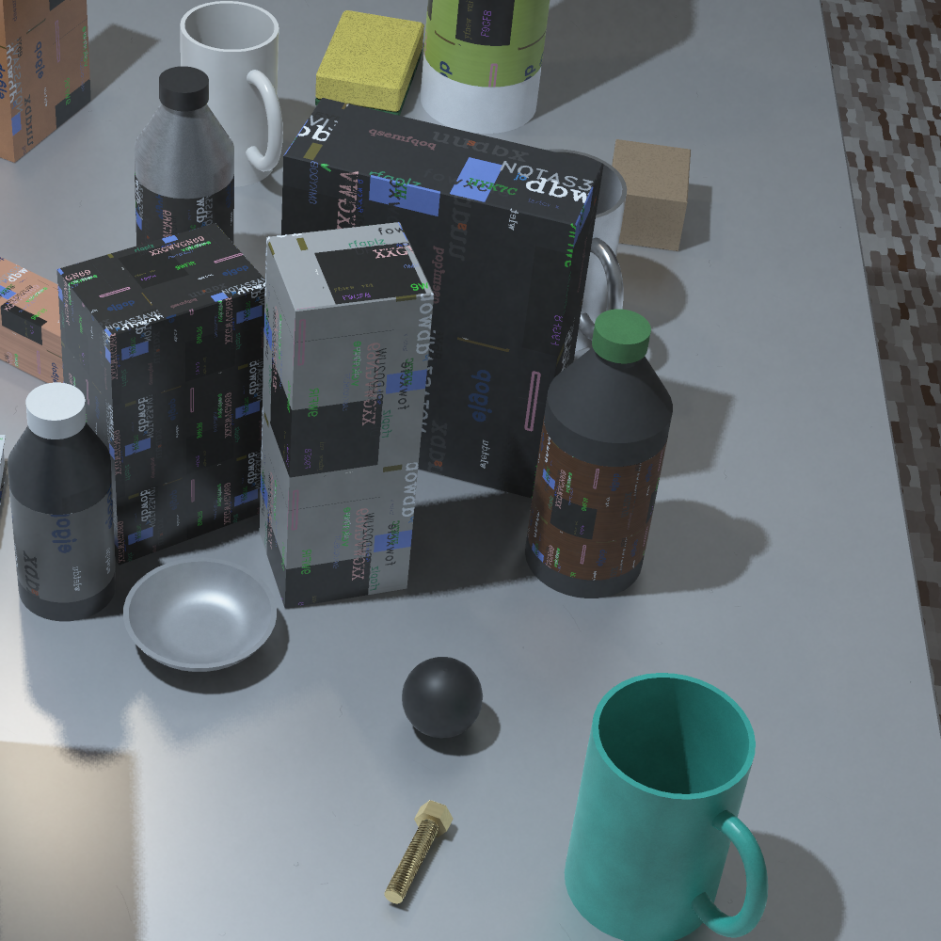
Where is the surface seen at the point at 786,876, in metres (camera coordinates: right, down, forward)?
(0.160, 0.206, 1.059)

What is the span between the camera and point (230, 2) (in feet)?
4.711

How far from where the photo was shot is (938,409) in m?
2.615

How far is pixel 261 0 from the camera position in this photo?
5.425 feet

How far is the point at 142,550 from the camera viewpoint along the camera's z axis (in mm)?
1183

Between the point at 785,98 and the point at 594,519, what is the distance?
58.5 centimetres

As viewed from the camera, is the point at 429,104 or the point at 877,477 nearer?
the point at 877,477

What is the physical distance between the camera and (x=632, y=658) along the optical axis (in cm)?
116.2

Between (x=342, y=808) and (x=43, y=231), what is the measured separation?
525mm

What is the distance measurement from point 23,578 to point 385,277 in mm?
268

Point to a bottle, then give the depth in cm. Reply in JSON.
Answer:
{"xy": [62, 508], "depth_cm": 108.9}

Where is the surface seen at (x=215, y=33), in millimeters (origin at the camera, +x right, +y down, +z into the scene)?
(-178, -304, 1448)

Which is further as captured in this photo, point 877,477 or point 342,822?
point 877,477

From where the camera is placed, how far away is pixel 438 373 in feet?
3.964

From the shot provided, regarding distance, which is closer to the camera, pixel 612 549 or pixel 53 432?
pixel 53 432

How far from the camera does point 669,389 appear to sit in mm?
1339

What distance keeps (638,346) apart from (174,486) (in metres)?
0.273

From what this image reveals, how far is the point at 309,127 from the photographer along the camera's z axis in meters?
1.161
